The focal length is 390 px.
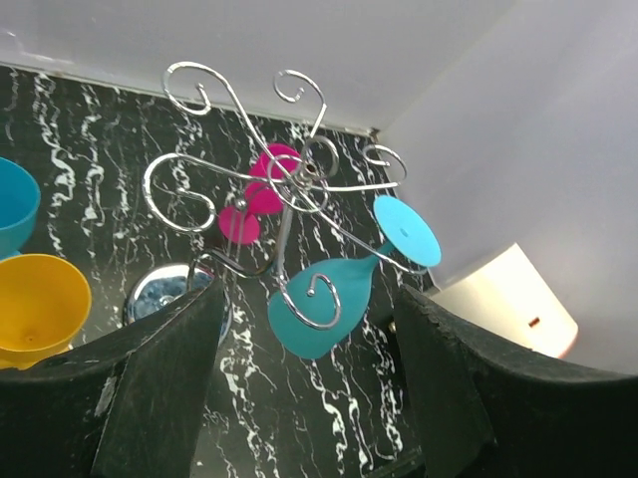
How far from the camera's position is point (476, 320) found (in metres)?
0.589

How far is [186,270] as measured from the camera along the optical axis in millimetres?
554

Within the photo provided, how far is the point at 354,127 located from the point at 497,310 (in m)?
0.622

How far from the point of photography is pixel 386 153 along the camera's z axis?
1.048 m

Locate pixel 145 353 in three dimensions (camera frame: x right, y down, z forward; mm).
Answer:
(-36, 24, 83)

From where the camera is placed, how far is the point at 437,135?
944 millimetres

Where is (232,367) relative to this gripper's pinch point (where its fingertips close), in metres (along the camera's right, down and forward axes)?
(-0.109, 0.158, 0.396)

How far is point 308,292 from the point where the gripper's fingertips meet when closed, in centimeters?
21.5

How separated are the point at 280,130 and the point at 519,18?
1.771 ft

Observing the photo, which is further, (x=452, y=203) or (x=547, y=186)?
(x=452, y=203)

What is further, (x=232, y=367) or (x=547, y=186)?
(x=547, y=186)

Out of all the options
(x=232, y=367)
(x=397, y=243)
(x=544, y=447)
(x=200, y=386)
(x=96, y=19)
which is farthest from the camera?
(x=96, y=19)

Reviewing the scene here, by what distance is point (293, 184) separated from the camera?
30.5 cm

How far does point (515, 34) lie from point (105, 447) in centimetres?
96.9

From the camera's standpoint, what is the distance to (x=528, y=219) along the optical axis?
0.764 meters

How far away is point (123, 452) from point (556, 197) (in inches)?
32.41

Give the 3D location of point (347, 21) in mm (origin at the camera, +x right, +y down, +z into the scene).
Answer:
(68, -418, 735)

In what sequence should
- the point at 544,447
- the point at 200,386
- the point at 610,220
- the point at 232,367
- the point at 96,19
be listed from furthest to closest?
1. the point at 610,220
2. the point at 96,19
3. the point at 232,367
4. the point at 200,386
5. the point at 544,447

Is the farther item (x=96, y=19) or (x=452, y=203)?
(x=452, y=203)

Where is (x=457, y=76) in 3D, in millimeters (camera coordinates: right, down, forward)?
(338, -385, 901)

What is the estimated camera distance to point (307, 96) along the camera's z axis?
87.2cm

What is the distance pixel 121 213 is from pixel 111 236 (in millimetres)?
41

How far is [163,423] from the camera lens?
0.092 meters

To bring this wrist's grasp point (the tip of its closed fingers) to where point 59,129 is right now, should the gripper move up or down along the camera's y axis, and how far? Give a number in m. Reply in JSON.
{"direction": "up", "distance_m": 0.185}

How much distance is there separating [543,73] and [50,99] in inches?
34.04

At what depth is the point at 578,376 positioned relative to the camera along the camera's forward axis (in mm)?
64

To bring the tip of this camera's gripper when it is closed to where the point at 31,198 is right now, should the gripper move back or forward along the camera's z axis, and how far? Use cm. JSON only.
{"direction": "forward", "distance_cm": 21.4}
